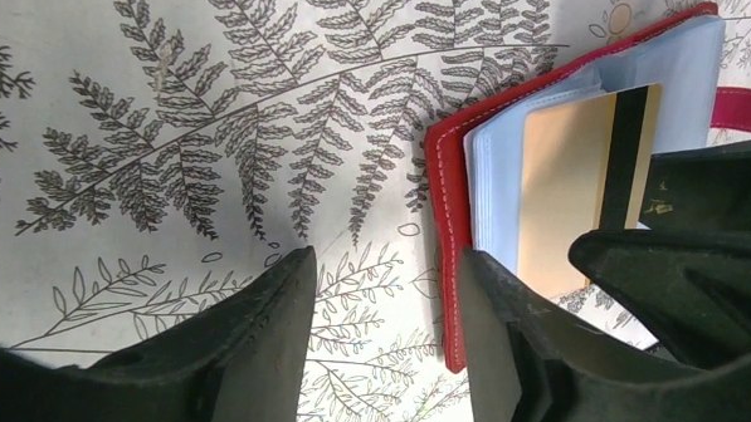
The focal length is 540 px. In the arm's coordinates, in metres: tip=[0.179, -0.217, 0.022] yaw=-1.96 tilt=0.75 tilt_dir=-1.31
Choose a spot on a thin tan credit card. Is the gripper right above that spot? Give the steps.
Thin tan credit card: pixel (588, 137)
Spot straight below the gripper: (357, 239)
Error right in the image ≈ 0.084 m
Error up in the image ≈ 0.020 m
Image right, in the arm's axes = (cos(yaw), sin(yaw)) = (cos(-1.96), sin(-1.96)) = (-0.379, -0.925)
Image up, in the arm's axes = (-sin(yaw), cos(yaw)) = (0.925, -0.379)
Move = error right × image right + error up × image up = 0.084 × (-0.379, -0.925) + 0.020 × (0.925, -0.379) = (-0.013, -0.085) m
New position = tip + move = (0.179, -0.217) + (-0.013, -0.085) = (0.166, -0.302) m
Distance to move = √((-0.013)² + (-0.085)²) = 0.086 m
Lined up (within 0.02 m)? 0.086 ≥ 0.02, so no
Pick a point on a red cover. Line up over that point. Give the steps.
Red cover: pixel (443, 143)
Spot straight below the gripper: (357, 239)
Error right in the image ≈ 0.026 m
Error up in the image ≈ 0.027 m
Image right, in the arm's axes = (cos(yaw), sin(yaw)) = (cos(-1.96), sin(-1.96)) = (-0.379, -0.925)
Image up, in the arm's axes = (-sin(yaw), cos(yaw)) = (0.925, -0.379)
Move = error right × image right + error up × image up = 0.026 × (-0.379, -0.925) + 0.027 × (0.925, -0.379) = (0.015, -0.034) m
New position = tip + move = (0.179, -0.217) + (0.015, -0.034) = (0.194, -0.251) m
Distance to move = √(0.015² + (-0.034)²) = 0.037 m
Lined up before moving (within 0.02 m)? 0.037 ≥ 0.02, so no
